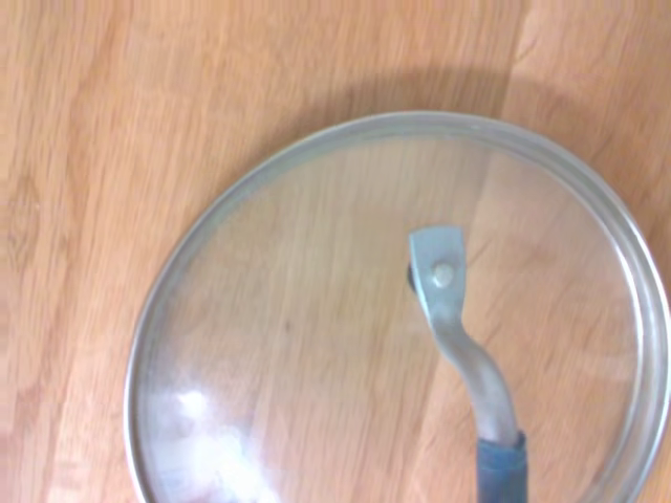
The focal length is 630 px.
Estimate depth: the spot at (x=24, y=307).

It's 16.4 centimeters away.

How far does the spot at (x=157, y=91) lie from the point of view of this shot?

About 16.2 centimeters from the camera.

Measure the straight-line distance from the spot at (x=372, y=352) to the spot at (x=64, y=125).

It comes to 10.4 centimeters.

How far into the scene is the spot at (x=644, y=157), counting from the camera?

Depth: 19.5 centimeters.

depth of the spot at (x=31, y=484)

It's 17.3 centimeters away.

